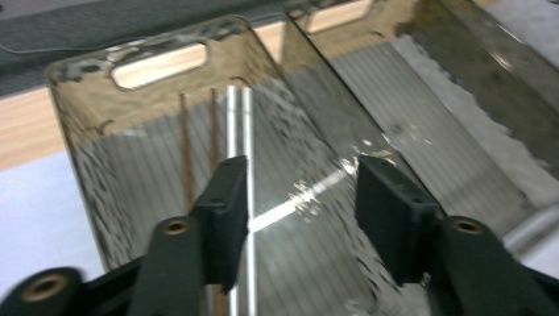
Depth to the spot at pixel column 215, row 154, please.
26.4 centimeters
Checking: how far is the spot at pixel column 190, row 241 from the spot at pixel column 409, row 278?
5.7 centimeters
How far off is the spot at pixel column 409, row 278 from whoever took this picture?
7.5 centimeters
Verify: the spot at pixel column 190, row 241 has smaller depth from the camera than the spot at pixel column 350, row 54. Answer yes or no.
yes
